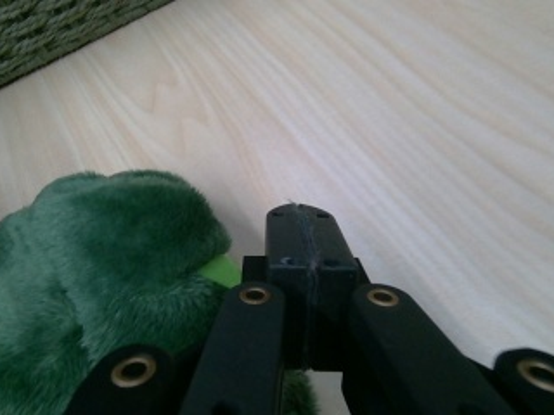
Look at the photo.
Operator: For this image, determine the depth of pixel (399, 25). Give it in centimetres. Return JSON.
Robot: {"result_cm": 22.7}
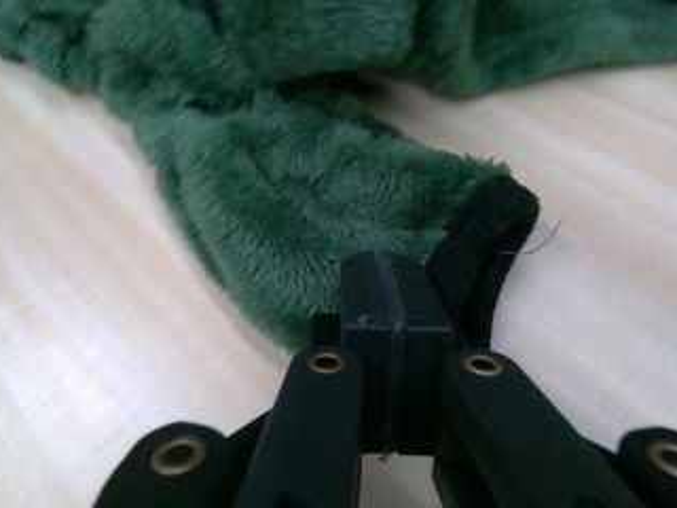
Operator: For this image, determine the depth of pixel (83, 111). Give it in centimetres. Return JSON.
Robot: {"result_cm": 15.1}
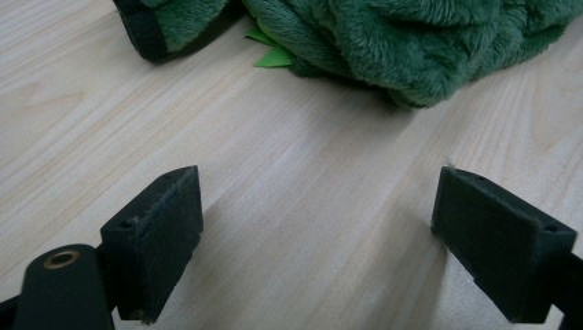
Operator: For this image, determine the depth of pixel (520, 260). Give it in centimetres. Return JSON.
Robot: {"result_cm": 6.0}
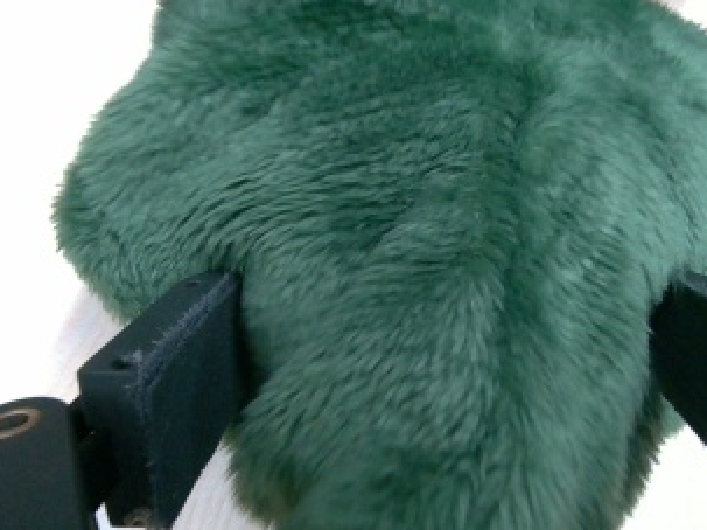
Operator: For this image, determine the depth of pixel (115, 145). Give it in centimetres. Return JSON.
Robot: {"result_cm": 8.9}
